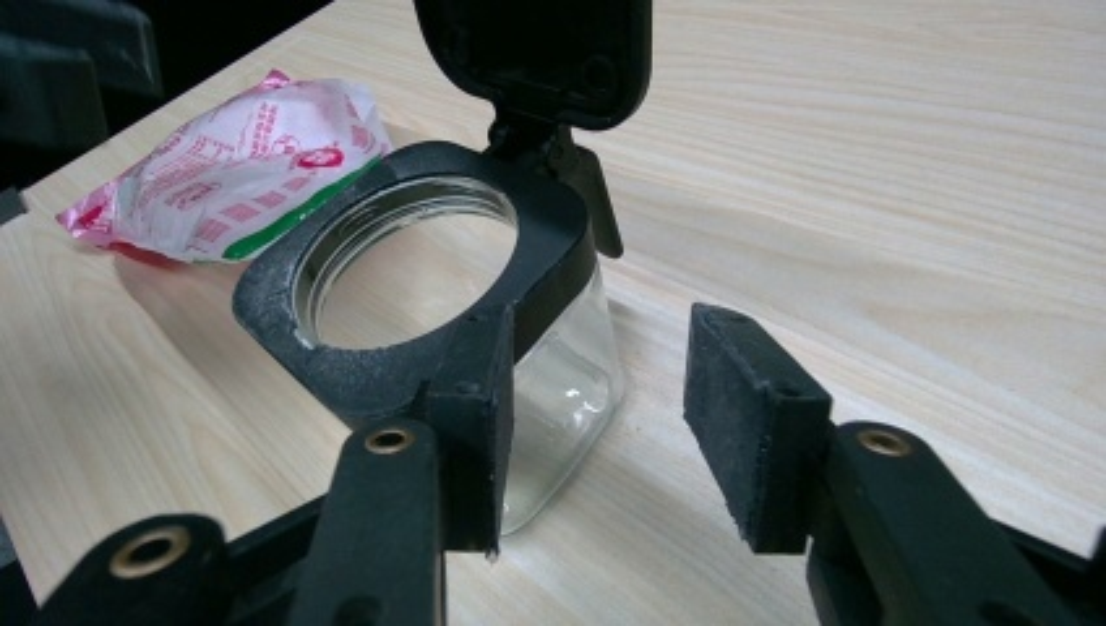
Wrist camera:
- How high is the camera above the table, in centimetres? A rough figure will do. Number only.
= 17
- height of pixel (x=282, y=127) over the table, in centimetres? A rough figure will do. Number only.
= 4
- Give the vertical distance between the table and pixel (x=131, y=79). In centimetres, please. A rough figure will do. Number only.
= 11
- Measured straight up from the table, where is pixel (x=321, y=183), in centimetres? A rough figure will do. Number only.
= 4
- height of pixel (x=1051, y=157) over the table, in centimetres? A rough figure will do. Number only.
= 0
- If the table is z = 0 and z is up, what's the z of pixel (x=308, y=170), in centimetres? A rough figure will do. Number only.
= 4
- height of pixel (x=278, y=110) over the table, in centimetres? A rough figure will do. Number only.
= 5
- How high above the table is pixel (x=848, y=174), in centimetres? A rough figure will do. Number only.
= 0
